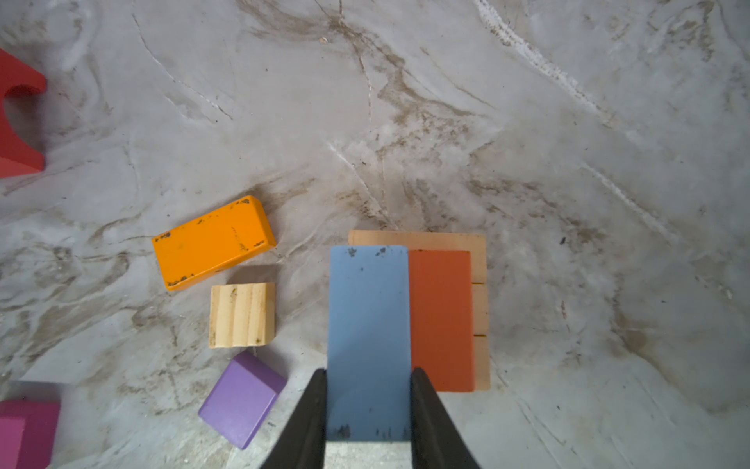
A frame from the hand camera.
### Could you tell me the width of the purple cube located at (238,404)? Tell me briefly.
The real-world width of the purple cube located at (238,404) is close to 29 millimetres.

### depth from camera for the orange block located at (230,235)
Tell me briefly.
The z-distance from the camera to the orange block located at (230,235) is 143 millimetres.

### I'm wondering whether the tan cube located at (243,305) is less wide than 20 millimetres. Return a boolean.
false

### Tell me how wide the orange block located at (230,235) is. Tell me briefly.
The real width of the orange block located at (230,235) is roughly 30 millimetres.

